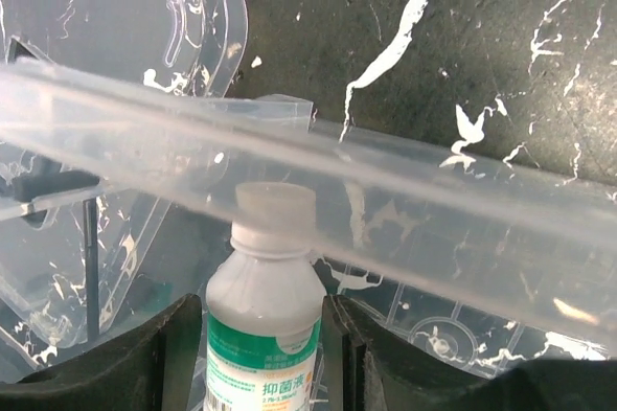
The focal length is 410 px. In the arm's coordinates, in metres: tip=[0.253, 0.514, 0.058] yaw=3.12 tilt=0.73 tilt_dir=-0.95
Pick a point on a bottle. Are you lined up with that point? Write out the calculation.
Bottle: at (265, 295)
Where the gripper would land if lowered straight down: (260, 301)
Gap right in the image: about 0.007 m
Gap up in the image: about 0.007 m
Image right, in the arm's axes = (cos(yaw), sin(yaw)) = (cos(3.12), sin(3.12)) = (-1.000, 0.022)
Image up, in the arm's axes = (-sin(yaw), cos(yaw)) = (-0.022, -1.000)
Move = gap right * image right + gap up * image up = 0.007 * (-1.000, 0.022) + 0.007 * (-0.022, -1.000) = (-0.007, -0.007) m
Target = tip + move = (0.253, 0.514) + (-0.007, -0.007) = (0.246, 0.507) m
Distance to move = sqrt((-0.007)^2 + (-0.007)^2) = 0.010 m
Lined up (within 0.02 m)? 0.010 < 0.02, so yes
